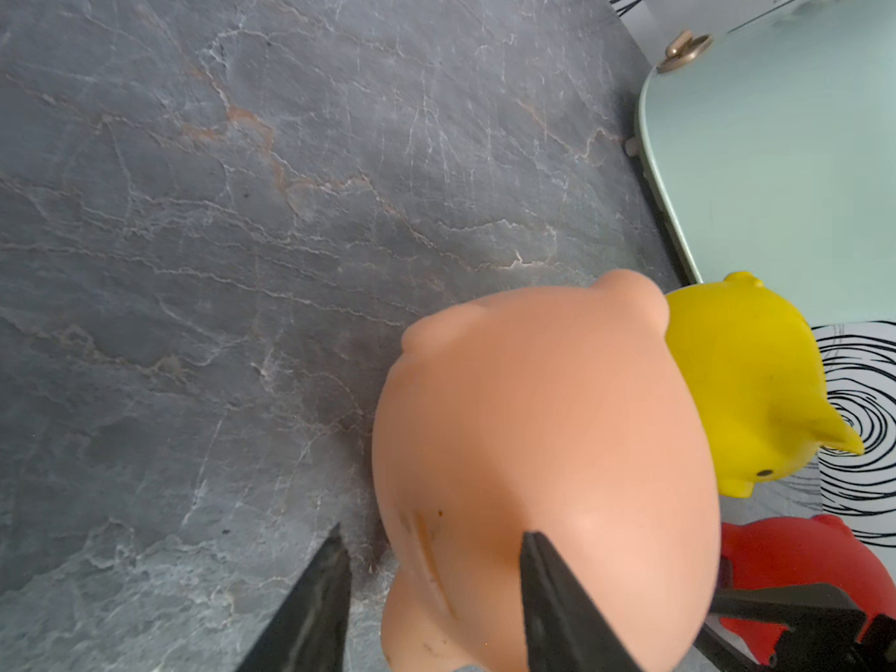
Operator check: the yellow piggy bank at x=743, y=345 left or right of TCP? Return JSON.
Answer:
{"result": "right"}
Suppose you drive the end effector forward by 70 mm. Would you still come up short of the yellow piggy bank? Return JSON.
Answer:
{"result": true}
